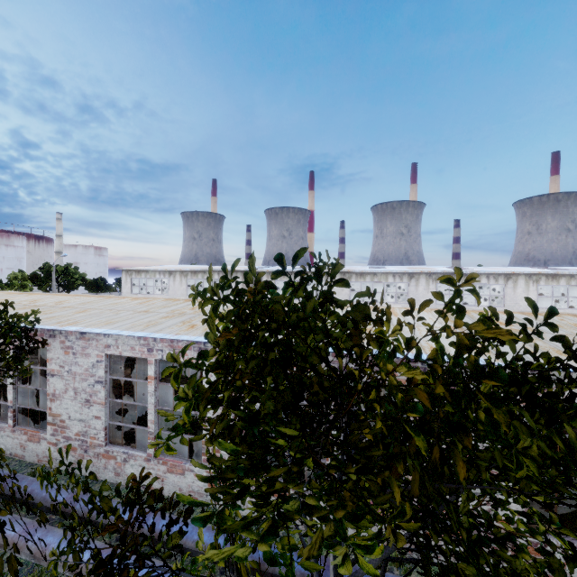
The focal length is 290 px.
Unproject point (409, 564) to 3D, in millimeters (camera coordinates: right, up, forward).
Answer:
(2829, -6447, 6730)

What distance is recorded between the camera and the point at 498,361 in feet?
21.8

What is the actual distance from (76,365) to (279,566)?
11.3m

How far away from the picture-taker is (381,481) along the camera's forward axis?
66.3 inches

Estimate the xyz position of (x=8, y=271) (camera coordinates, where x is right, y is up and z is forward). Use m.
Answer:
(-68.29, 4.07, 70.38)

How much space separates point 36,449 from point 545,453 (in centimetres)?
1466

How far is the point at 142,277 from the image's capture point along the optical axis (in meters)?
35.9

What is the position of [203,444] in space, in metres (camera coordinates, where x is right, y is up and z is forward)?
(-2.56, -4.71, 8.68)

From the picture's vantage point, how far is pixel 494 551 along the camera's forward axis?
2.14m

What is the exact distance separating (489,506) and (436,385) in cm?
778

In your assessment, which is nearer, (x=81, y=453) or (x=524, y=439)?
(x=524, y=439)

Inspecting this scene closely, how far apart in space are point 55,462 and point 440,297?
13.9 m

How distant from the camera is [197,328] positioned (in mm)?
9688

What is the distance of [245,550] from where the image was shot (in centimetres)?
145

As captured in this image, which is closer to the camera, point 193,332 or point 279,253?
point 279,253

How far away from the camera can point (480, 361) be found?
6648 millimetres

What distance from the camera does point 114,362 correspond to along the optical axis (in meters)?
22.5

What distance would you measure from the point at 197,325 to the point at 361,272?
21788mm

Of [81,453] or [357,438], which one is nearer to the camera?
[357,438]

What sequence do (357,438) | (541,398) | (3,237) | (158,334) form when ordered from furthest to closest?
(3,237), (158,334), (541,398), (357,438)

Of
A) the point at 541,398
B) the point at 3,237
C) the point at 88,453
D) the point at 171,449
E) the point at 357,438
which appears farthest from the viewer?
the point at 3,237

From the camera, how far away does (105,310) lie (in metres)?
12.8

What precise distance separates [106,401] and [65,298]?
9.55 m
